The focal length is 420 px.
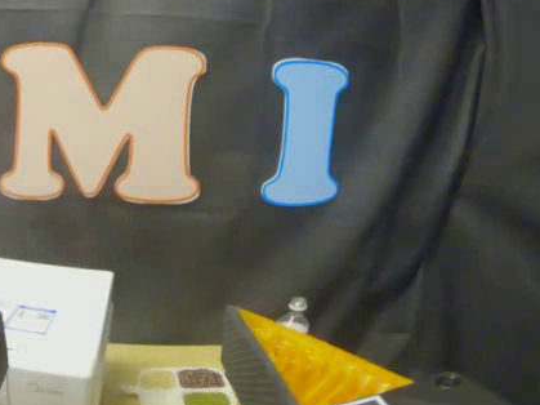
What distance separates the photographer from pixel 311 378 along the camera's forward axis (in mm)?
120

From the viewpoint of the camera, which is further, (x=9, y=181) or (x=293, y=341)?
(x=9, y=181)

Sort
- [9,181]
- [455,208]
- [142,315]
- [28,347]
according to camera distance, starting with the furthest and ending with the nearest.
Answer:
[455,208] → [142,315] → [9,181] → [28,347]

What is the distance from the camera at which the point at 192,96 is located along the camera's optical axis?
0.74m

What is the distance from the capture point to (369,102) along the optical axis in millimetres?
870

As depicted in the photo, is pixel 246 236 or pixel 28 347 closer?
pixel 28 347

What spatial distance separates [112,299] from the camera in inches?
30.53

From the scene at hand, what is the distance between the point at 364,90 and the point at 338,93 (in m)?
0.07

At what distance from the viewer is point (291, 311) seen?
2.501 ft

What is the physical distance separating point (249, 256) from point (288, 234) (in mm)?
93

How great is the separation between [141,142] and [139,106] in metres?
0.08

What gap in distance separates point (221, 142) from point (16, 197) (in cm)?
41.2

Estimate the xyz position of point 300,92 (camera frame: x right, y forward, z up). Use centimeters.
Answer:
(7.1, 81.3, 24.3)

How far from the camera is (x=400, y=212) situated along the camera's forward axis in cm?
95.2

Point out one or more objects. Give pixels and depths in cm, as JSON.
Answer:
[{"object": "white box-shaped microwave oven", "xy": [56, 372], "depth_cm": 32.2}]

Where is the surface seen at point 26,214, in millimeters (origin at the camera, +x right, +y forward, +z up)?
(-452, 687, -38)

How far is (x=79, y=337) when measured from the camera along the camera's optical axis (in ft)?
1.30

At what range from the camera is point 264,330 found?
0.15 metres
